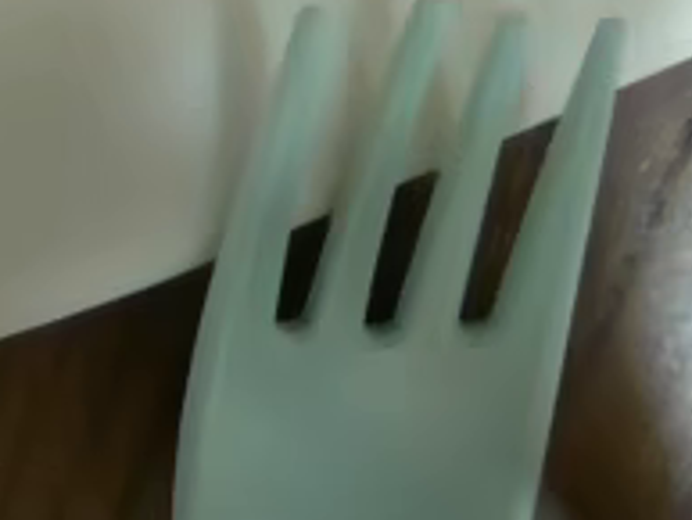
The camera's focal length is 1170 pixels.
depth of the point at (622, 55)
7.4 centimeters
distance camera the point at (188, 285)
8.0 centimeters
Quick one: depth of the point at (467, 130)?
7.3 centimeters
